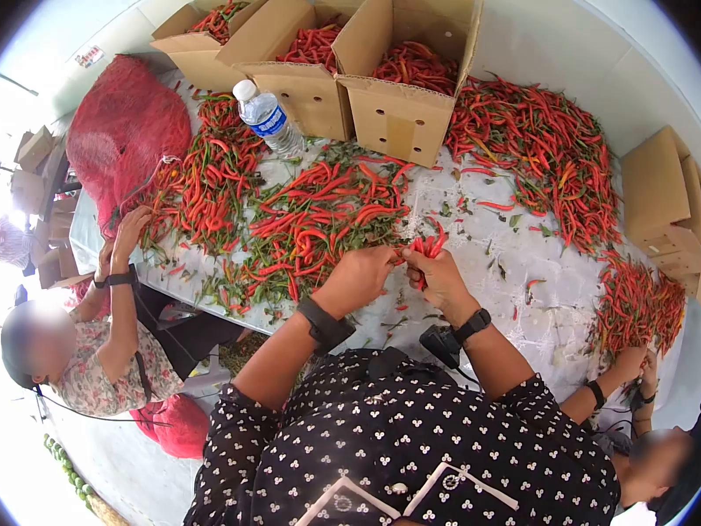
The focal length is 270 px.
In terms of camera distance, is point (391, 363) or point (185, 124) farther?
point (185, 124)

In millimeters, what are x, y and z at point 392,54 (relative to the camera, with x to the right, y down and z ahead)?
(82, -403, 399)

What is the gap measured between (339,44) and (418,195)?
0.309 meters

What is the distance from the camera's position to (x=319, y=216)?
48.6 centimetres

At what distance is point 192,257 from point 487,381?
599mm

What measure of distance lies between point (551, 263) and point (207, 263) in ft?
2.374

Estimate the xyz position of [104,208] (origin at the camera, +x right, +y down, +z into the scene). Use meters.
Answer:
(-0.727, -0.176, 0.533)

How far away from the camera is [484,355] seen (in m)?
0.327

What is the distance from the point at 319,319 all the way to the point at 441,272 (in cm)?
18.2

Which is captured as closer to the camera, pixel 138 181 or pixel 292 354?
pixel 292 354

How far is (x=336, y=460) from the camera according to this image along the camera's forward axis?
0.166 metres

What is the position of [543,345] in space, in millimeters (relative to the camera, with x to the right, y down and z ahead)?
(404, 165, 435)

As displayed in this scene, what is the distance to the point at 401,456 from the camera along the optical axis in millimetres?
164

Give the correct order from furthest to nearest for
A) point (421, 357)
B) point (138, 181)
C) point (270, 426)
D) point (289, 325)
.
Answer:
1. point (138, 181)
2. point (421, 357)
3. point (289, 325)
4. point (270, 426)

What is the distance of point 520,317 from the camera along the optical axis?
0.447 meters

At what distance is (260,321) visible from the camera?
48.6 centimetres

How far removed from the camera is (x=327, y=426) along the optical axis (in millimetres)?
205

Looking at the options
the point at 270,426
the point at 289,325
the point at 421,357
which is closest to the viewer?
the point at 270,426

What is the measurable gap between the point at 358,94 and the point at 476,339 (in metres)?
0.378

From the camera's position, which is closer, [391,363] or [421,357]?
[391,363]

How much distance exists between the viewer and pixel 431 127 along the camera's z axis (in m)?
0.344

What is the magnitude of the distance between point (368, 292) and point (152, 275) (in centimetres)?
52.4

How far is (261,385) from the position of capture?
0.954 feet
